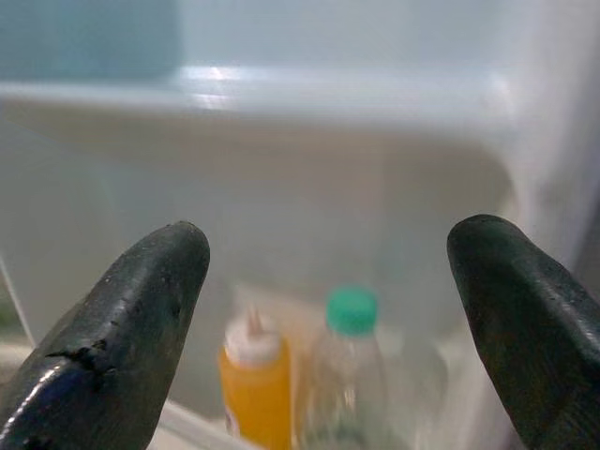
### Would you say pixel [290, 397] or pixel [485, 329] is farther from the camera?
Pixel [290, 397].

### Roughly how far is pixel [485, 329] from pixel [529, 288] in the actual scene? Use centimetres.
Around 1.5 cm.

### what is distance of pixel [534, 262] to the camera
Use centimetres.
Around 7.3 cm.

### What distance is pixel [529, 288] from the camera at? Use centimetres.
Around 7.0 cm.

